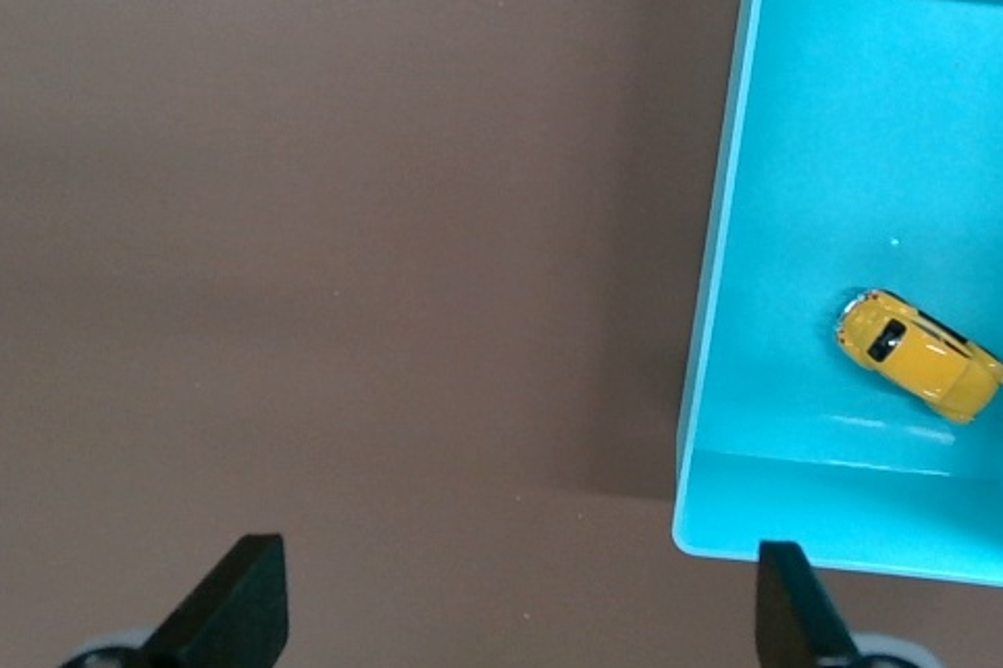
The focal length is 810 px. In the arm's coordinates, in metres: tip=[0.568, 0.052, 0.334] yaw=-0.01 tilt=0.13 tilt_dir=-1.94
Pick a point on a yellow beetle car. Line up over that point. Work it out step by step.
Yellow beetle car: at (918, 354)
Going straight down, the gripper lands at: (583, 232)
Gap right in the picture ≈ 0.197 m
Gap up in the picture ≈ -0.068 m
Picture right, in the arm's axes = (cos(yaw), sin(yaw)) = (cos(-0.01), sin(-0.01)) = (1.000, -0.010)
Picture up, in the arm's axes = (-sin(yaw), cos(yaw)) = (0.010, 1.000)
Move = gap right × picture right + gap up × picture up = 0.197 × (1.000, -0.010) + (-0.068) × (0.010, 1.000) = (0.196, -0.070) m
Target = tip + move = (0.568, 0.052) + (0.196, -0.070) = (0.764, -0.018) m
Distance to move = √(0.196² + (-0.070)²) = 0.208 m
Lined up before moving (within 0.02 m)? 0.208 ≥ 0.02, so no
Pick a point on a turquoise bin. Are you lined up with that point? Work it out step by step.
Turquoise bin: at (954, 117)
Going straight down, the gripper lands at: (583, 232)
Gap right in the picture ≈ 0.216 m
Gap up in the picture ≈ 0.067 m
Picture right, in the arm's axes = (cos(yaw), sin(yaw)) = (cos(-0.01), sin(-0.01)) = (1.000, -0.010)
Picture up, in the arm's axes = (-sin(yaw), cos(yaw)) = (0.010, 1.000)
Move = gap right × picture right + gap up × picture up = 0.216 × (1.000, -0.010) + 0.067 × (0.010, 1.000) = (0.217, 0.065) m
Target = tip + move = (0.568, 0.052) + (0.217, 0.065) = (0.785, 0.117) m
Distance to move = √(0.217² + 0.065²) = 0.227 m
Lined up (within 0.02 m)? 0.227 ≥ 0.02, so no
